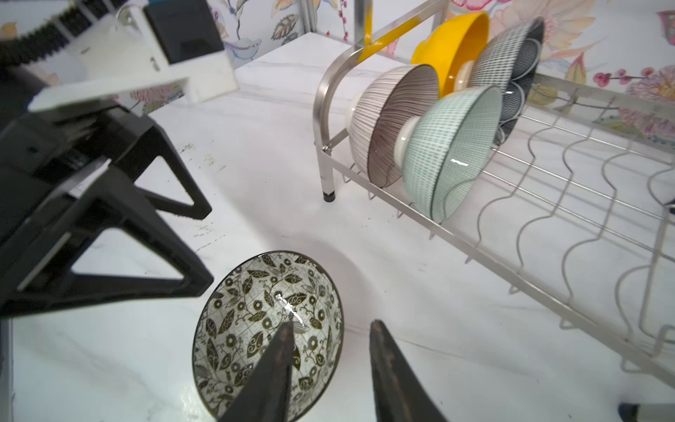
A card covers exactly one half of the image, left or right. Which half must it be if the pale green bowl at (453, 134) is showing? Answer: left
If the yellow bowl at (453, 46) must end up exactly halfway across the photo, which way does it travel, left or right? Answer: left
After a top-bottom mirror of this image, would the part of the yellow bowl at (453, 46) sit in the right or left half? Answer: right
